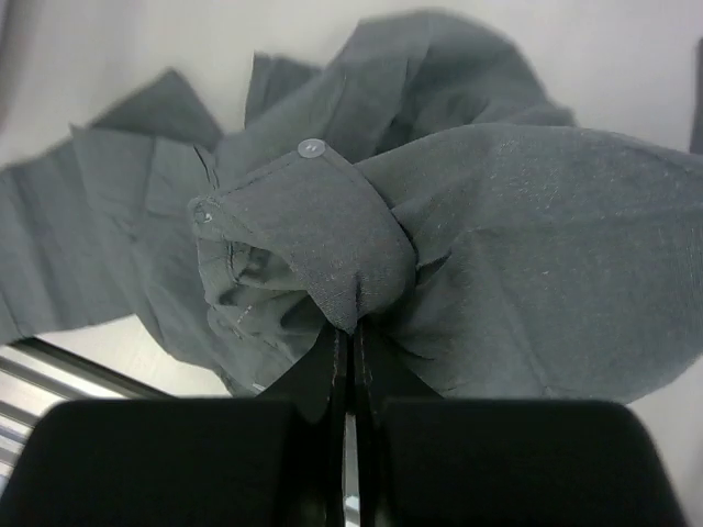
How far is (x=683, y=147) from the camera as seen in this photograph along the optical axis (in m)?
0.321

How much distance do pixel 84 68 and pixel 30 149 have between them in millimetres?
72

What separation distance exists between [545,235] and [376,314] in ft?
0.204

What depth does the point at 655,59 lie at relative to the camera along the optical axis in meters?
0.320

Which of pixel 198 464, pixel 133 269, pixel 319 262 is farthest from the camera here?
pixel 133 269

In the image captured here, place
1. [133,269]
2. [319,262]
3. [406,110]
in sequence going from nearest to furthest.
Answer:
[319,262]
[406,110]
[133,269]

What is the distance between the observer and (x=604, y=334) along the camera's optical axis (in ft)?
0.471

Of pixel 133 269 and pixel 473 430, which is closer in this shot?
pixel 473 430

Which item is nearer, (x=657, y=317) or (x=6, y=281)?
(x=657, y=317)

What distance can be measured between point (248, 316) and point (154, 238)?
0.614 ft

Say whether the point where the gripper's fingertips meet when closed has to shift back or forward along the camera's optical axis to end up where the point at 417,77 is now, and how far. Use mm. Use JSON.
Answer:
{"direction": "forward", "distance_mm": 108}

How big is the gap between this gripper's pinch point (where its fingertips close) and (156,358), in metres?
0.224

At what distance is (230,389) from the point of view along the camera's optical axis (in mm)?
307

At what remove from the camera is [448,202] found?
14.5 cm

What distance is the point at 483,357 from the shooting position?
14.3 cm

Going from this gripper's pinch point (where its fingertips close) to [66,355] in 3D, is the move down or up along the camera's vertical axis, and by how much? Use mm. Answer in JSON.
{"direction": "down", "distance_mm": 45}

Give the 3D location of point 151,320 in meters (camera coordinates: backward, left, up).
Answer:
(-0.307, 0.147, -0.037)

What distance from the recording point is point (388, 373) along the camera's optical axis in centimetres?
9.1

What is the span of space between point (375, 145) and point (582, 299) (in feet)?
0.532

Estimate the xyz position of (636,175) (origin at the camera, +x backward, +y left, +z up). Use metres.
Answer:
(-0.144, -0.095, 0.031)

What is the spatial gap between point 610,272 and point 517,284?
0.031 metres

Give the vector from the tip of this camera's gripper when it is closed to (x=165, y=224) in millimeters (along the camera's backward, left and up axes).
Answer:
(-153, 133, 50)

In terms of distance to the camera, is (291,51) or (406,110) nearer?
(406,110)

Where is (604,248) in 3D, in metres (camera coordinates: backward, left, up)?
(-0.142, -0.083, 0.007)

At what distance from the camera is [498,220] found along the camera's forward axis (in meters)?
0.143

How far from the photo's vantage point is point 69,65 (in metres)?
0.312

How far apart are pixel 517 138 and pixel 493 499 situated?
0.460ft
